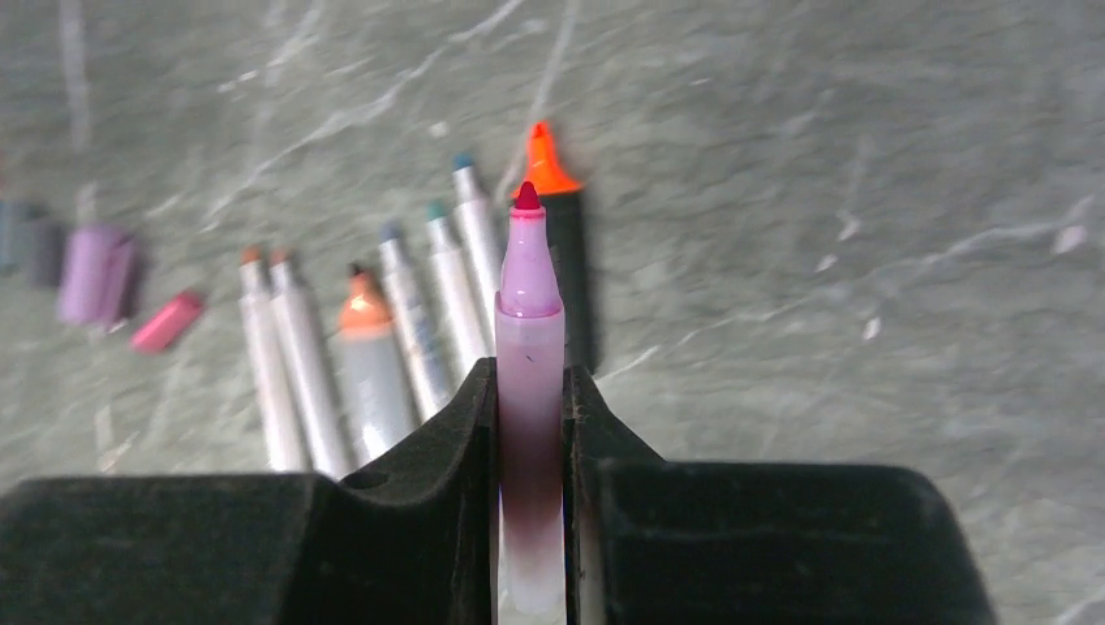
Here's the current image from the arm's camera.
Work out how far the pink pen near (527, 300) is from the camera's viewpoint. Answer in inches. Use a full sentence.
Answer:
In camera coordinates, the pink pen near (527, 300) has a depth of 4.4 inches.
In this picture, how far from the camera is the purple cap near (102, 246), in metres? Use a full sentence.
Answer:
The estimated depth of the purple cap near (102, 246) from the camera is 0.232 metres.
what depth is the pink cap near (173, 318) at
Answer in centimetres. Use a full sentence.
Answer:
In this image, the depth of the pink cap near (173, 318) is roughly 24.4 centimetres.
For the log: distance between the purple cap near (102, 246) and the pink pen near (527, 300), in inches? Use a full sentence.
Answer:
The 3D distance between the purple cap near (102, 246) and the pink pen near (527, 300) comes to 8.7 inches.
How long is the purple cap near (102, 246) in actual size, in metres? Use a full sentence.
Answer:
In real life, the purple cap near (102, 246) is about 0.042 metres long.
